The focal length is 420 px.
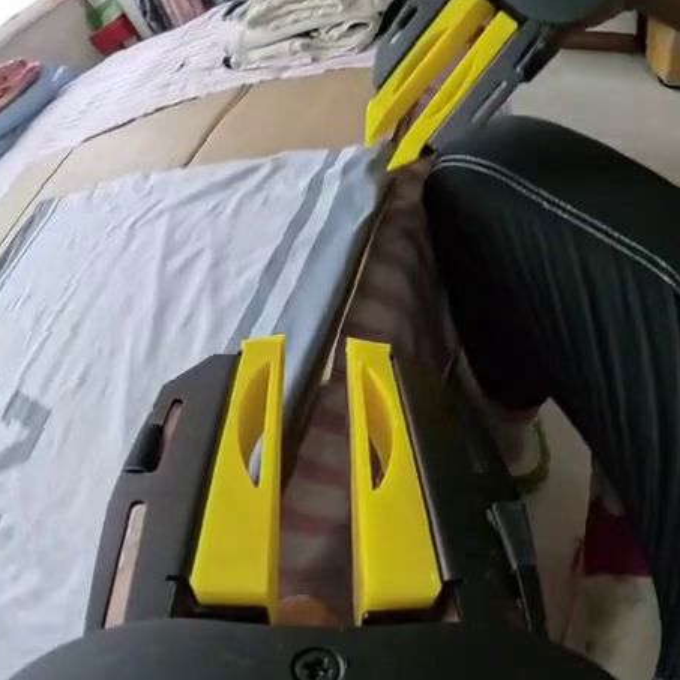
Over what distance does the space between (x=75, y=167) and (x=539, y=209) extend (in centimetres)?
114.4

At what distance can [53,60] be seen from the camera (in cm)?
249.2

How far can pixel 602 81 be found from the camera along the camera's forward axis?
6.024ft

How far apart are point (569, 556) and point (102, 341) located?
116.0 centimetres

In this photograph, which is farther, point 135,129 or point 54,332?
point 135,129

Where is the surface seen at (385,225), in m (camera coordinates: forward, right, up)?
(0.528, 0.059, 0.145)

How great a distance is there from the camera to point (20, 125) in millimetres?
1893

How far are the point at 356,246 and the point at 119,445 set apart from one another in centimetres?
33.7

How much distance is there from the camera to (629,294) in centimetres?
35.8

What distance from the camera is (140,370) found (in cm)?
45.9

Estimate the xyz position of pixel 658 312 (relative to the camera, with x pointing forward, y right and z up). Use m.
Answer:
(0.336, 0.301, 0.025)

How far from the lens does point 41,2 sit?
97.58 inches

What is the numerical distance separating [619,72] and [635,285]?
2.48 metres

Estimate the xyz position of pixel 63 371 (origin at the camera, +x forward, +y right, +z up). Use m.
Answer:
(0.510, -0.385, -0.044)

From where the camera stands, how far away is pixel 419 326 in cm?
57.4

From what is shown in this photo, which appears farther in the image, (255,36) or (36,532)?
(255,36)

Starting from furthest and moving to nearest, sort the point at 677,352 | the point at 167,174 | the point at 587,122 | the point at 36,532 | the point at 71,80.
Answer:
the point at 71,80
the point at 587,122
the point at 167,174
the point at 36,532
the point at 677,352

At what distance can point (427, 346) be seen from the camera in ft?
2.08

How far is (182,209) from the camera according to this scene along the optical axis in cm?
60.0

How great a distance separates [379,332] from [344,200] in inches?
6.31

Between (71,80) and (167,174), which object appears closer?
(167,174)

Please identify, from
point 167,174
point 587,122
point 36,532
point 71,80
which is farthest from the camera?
point 71,80

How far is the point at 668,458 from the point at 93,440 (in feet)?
2.04
